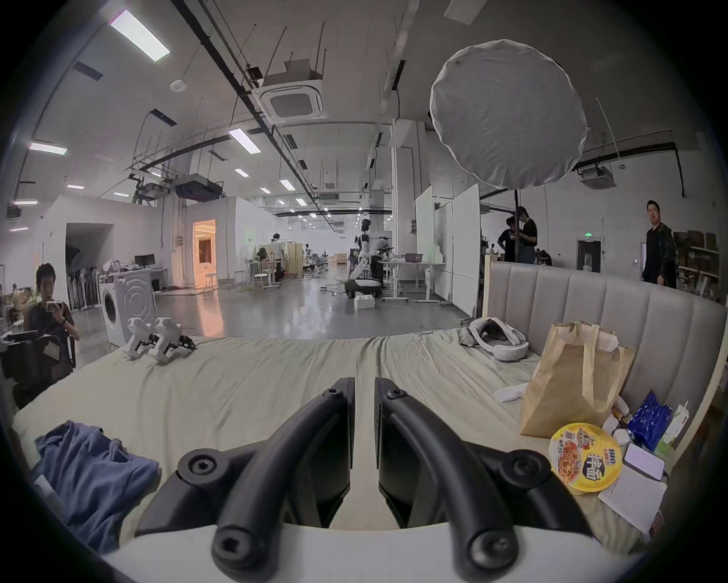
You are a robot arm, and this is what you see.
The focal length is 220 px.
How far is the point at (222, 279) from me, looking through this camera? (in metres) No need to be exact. about 6.15 m
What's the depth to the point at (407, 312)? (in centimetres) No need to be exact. about 324 cm
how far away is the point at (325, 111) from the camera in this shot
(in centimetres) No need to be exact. about 272 cm
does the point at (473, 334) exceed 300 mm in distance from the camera yes
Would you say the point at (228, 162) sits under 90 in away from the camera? no
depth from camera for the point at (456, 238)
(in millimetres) about 3143 mm
